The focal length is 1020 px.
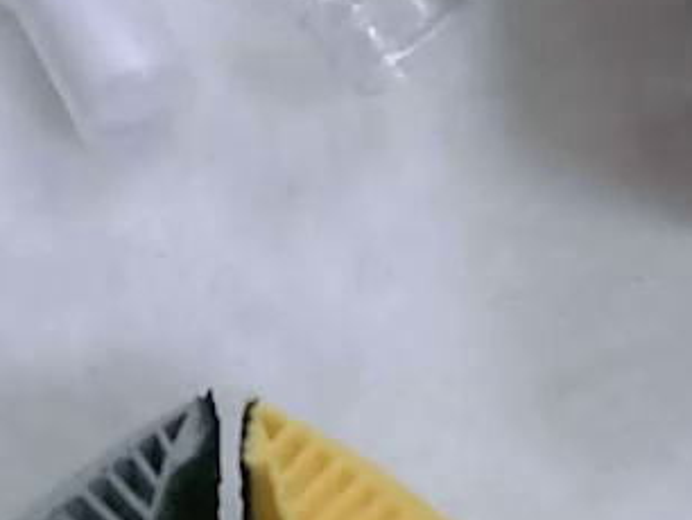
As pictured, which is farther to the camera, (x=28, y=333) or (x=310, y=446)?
(x=28, y=333)

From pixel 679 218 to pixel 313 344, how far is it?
59 millimetres

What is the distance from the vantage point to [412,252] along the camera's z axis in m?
0.158

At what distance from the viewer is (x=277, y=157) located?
0.162m

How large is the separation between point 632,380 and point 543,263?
0.071ft

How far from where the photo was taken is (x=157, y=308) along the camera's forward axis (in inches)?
6.28

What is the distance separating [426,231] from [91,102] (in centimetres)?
5.9

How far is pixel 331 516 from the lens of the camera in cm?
10.8

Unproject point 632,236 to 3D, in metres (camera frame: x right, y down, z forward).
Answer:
(0.043, -0.004, 0.157)

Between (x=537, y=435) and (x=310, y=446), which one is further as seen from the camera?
(x=537, y=435)

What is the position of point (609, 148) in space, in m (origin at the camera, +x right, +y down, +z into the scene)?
(0.040, -0.017, 0.159)

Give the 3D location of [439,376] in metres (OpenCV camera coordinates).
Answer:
(0.014, 0.017, 0.154)

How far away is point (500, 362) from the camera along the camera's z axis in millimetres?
153

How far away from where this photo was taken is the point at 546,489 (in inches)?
5.94

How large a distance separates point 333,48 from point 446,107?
0.068ft

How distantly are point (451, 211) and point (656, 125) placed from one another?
0.034m

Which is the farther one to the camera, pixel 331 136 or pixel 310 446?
pixel 331 136

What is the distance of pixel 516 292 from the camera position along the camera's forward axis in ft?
0.509

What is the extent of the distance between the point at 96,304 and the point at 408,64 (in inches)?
2.47

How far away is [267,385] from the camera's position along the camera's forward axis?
157 millimetres

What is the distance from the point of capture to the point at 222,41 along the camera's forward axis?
0.167 m
